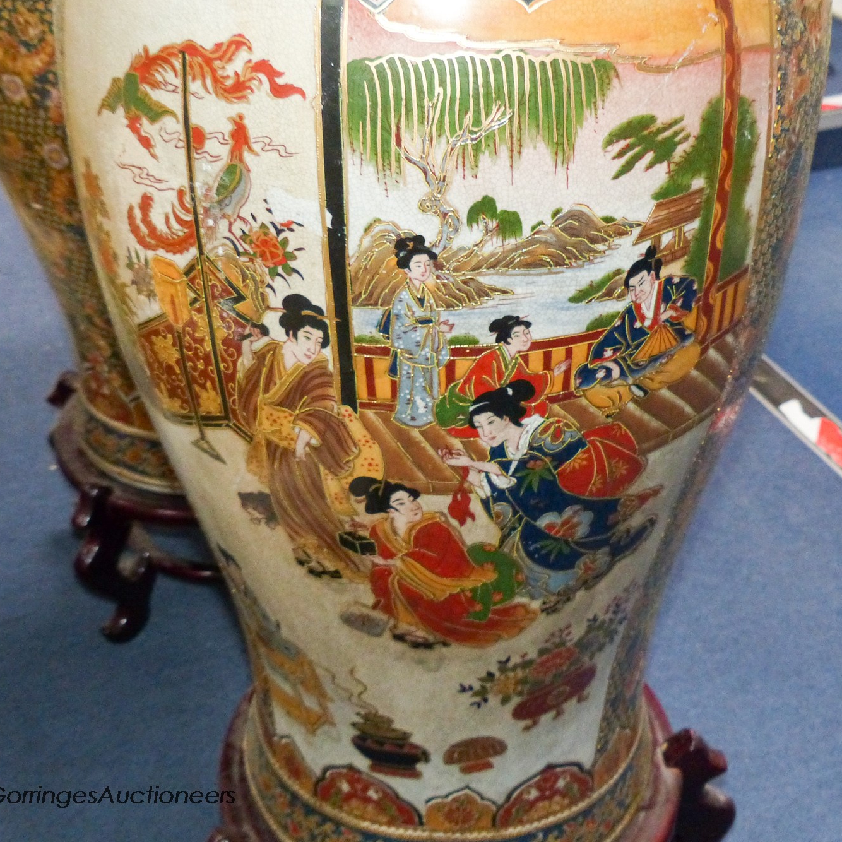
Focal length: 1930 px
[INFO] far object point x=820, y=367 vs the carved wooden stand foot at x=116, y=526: point x=820, y=367
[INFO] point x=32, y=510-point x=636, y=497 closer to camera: point x=636, y=497
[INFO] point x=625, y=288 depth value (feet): 3.1
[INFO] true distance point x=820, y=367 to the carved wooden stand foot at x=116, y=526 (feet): 2.6
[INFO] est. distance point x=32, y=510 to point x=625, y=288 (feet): 3.1
